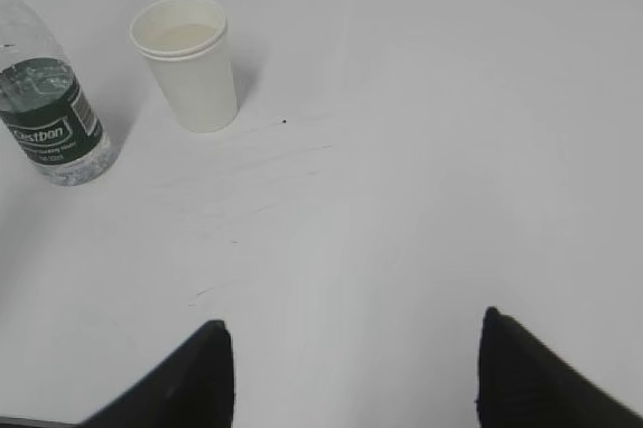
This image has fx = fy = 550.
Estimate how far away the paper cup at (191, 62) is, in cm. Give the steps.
Real size ≈ 6.0 cm
Opposite edges: (158, 82), (226, 43)
Size in the image = √((226 − 158)² + (82 − 43)²) = 78 px
Depth = focal length × real size ÷ size in the image = 550 × 6.0 ÷ 78 = 42.3 cm
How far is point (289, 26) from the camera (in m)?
0.560
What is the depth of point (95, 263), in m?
0.397
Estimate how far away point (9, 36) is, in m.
0.345
